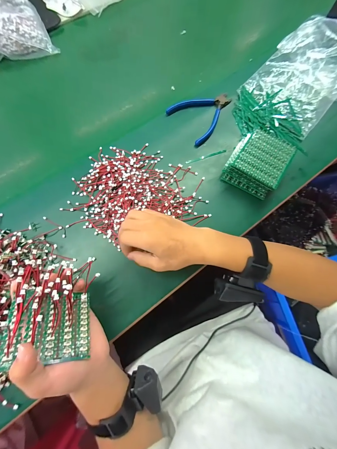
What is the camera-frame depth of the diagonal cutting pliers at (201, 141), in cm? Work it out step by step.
Edges: (165, 114), (231, 99)
Actual span parallel to the image plane ≈ 14.1 cm
Apparent span = sqrt((231 - 165)^2 + (114 - 99)^2) = 68 px
Focal length ≈ 200 px
Distance from the camera = focal length * actual span / apparent span = 200 * 14.1 / 68 = 41.5 cm
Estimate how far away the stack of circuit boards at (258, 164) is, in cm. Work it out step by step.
Edges: (273, 135), (242, 190)
Actual span parallel to the image plane ≈ 11.4 cm
Apparent span = sqrt((273 - 242)^2 + (190 - 135)^2) = 63 px
Distance from the camera = focal length * actual span / apparent span = 200 * 11.4 / 63 = 36.2 cm
